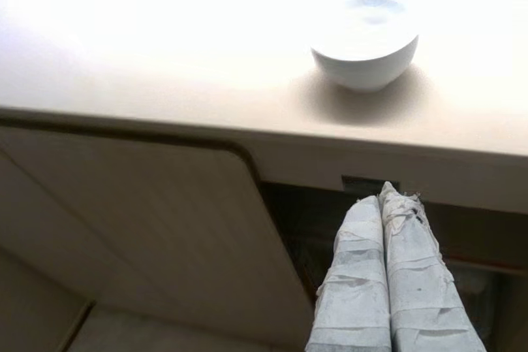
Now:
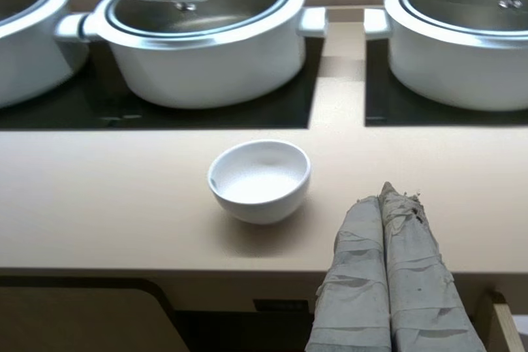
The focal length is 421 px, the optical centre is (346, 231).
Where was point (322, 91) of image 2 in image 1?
out of view
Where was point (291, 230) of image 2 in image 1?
[389, 99]
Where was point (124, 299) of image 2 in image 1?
[214, 160]
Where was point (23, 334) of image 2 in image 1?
[124, 189]
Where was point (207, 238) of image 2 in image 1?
[301, 97]
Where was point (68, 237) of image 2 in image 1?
[162, 91]
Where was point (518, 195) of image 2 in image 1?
out of view
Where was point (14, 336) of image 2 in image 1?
[117, 190]
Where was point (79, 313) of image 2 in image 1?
[172, 172]
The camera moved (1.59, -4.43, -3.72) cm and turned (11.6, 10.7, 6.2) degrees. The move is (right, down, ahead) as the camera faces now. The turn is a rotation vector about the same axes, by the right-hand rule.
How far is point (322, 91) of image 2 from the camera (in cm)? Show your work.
Same point in image 1: out of view, so can't triangulate
Depth ≈ 69.4 cm
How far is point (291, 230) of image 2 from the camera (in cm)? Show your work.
Same point in image 1: (389, 99)
Lens distortion: small
With the camera's turn undone = (389, 99) rotated by (-11.6, -10.7, -6.2) degrees = (300, 189)
Parallax in y = 189 - 230 = -41 px
Pixels from centre = 189 - 231 = -42 px
Depth = (focal length * move down - pixels from centre * move ahead) / parallax = (421 * (-4.43) - (-42) * (-3.72)) / (-41) = (-1865.03 - 156.24) / (-41) = -2021.27 / (-41) = 49.3 cm
